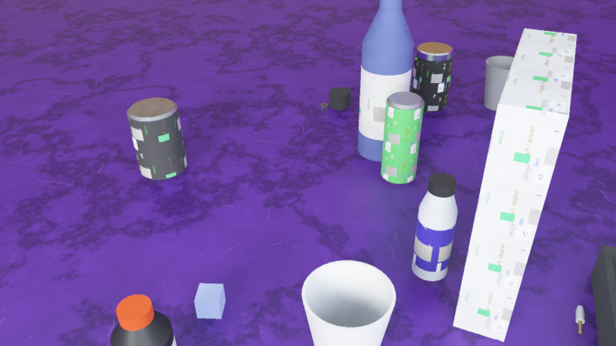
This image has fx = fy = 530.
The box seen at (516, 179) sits 46.3 cm from the camera.
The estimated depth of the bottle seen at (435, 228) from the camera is 59.8 cm.
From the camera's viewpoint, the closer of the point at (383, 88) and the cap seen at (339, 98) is the point at (383, 88).
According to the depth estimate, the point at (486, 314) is 55.7 cm from the camera.
